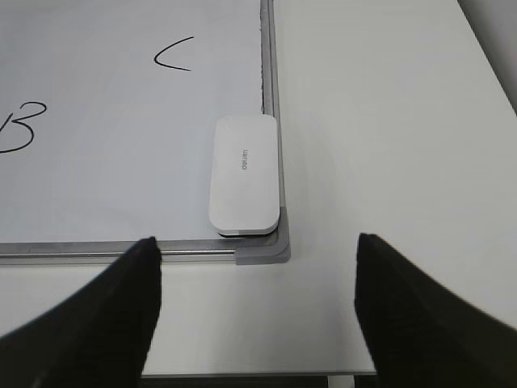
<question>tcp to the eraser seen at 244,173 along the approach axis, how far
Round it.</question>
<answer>Still 23 centimeters.</answer>
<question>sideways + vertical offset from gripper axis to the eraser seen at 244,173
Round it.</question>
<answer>You'd move 1 centimeter to the left and 7 centimeters down.</answer>
